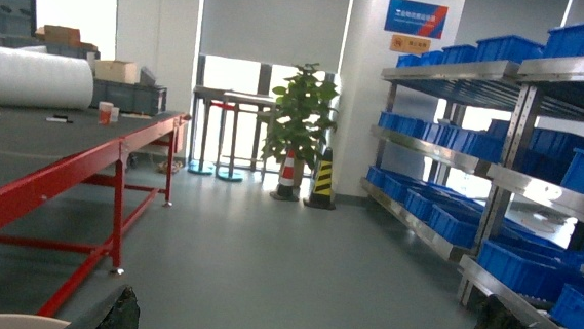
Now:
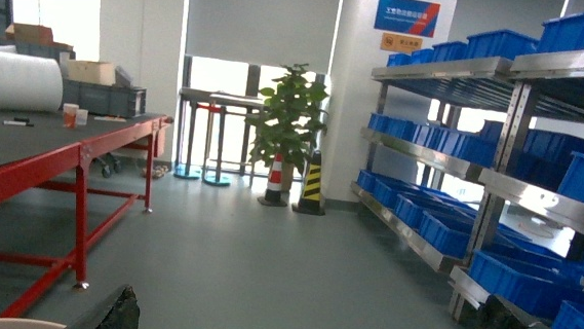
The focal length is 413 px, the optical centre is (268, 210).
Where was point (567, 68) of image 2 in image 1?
[569, 72]
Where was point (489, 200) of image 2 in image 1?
[496, 194]
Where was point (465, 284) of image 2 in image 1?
[474, 271]
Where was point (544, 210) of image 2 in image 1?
[548, 201]
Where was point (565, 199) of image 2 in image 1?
[567, 192]
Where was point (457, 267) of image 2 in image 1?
[466, 256]
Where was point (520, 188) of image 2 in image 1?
[526, 182]
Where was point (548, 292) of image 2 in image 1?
[551, 277]
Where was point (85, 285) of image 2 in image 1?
[120, 271]
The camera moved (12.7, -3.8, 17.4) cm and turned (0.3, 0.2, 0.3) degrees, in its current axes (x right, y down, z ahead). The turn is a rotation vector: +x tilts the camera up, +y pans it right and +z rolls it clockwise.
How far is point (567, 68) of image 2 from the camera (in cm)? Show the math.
Match in image 1: (569, 72)
Lens distortion: small
Without the rotation = (569, 72) rotated by (-0.3, -0.2, -0.3) degrees = (566, 73)
Disparity in y = 73 - 68 = 5 px, too small to triangulate
Estimated depth ~ 168.6 cm
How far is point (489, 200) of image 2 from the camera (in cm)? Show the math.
Match in image 1: (496, 194)
Lens distortion: small
Without the rotation = (496, 194) rotated by (-0.3, -0.2, -0.3) degrees = (494, 195)
Disparity in x = 494 - 489 = 5 px, too small to triangulate
Estimated depth ~ 225.5 cm
